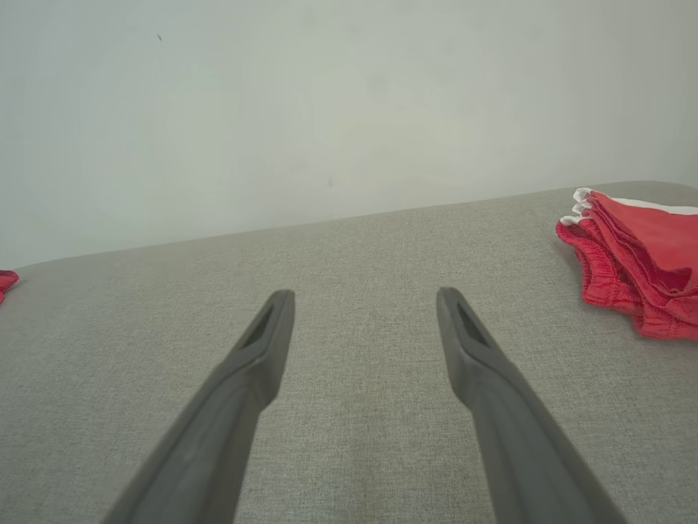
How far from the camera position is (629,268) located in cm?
21.8

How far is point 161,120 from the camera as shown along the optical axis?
588mm

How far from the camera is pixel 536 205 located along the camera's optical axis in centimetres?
39.1

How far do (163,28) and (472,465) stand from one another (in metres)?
0.642

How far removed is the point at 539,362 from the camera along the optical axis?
0.212 metres

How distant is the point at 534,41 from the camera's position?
18.44 inches

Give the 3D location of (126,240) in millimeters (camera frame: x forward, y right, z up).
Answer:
(712, -428, 41)

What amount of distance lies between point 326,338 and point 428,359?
0.080 m

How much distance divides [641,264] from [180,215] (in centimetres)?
68.0

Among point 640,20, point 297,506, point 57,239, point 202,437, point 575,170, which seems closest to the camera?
point 202,437

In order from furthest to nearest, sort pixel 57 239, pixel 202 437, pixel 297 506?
pixel 57 239 > pixel 297 506 > pixel 202 437

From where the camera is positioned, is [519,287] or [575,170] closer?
[519,287]

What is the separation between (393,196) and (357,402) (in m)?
0.441

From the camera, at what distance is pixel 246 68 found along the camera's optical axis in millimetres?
535

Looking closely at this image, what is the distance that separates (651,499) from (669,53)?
1.917 feet

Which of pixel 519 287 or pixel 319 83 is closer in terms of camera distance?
pixel 519 287

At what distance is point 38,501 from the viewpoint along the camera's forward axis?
0.214 metres

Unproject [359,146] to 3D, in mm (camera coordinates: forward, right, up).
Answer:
(571, 17, 182)

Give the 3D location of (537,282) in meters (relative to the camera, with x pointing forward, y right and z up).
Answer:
(0.271, 0.152, -0.016)

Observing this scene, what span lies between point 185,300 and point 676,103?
0.703 meters

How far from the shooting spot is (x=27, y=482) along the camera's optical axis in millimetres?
225

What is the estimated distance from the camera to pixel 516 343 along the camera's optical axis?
22.7 cm
